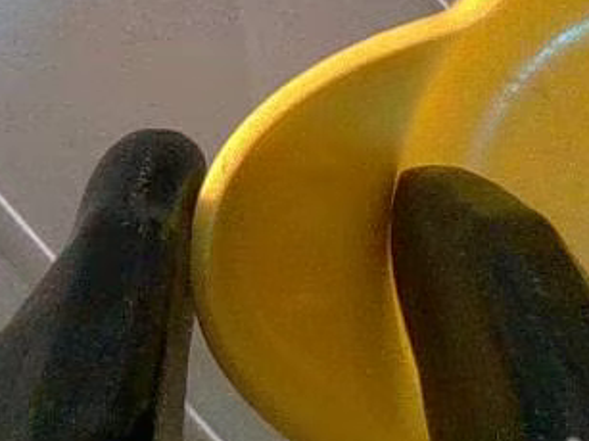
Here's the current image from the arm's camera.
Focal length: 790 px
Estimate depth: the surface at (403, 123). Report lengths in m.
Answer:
Around 0.100 meters
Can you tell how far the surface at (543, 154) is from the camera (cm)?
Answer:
Around 11.8 centimeters
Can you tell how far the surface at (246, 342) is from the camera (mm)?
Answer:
Around 94 millimeters
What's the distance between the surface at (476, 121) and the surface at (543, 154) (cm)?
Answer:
Around 1.4 centimeters
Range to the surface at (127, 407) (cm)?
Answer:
Around 6.2 centimeters
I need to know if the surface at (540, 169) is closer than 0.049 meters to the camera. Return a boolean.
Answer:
False
